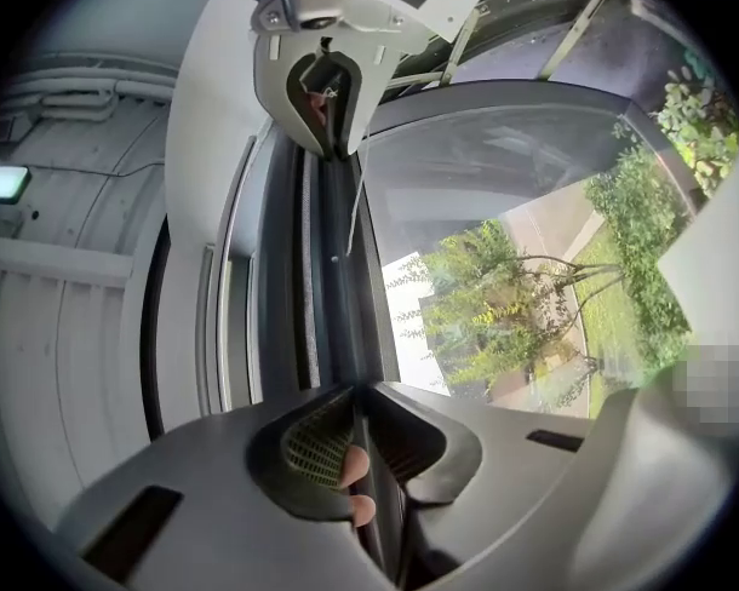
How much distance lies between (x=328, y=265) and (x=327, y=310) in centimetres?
3.3

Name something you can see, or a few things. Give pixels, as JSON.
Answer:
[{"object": "grey ceiling", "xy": [89, 321]}, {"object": "lamp", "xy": [4, 182]}]

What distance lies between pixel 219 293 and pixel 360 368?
23.7 cm

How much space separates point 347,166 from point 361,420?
200 mm

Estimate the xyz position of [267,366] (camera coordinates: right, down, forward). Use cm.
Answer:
(-7.4, 5.2, 11.7)

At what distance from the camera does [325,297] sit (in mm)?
126

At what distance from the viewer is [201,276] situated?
58.6cm

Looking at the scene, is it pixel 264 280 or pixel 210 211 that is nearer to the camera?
pixel 264 280

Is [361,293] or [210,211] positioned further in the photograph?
[210,211]

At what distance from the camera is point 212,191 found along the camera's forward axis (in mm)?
392

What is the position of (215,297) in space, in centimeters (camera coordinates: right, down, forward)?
(-22.2, 0.4, 21.6)

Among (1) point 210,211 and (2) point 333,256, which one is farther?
(1) point 210,211

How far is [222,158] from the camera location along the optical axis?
1.009ft

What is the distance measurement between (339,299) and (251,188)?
513 millimetres

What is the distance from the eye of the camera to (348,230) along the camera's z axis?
0.132 metres

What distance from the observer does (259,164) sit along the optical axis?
1.117ft

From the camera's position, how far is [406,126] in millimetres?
272

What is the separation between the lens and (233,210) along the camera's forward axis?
244 millimetres
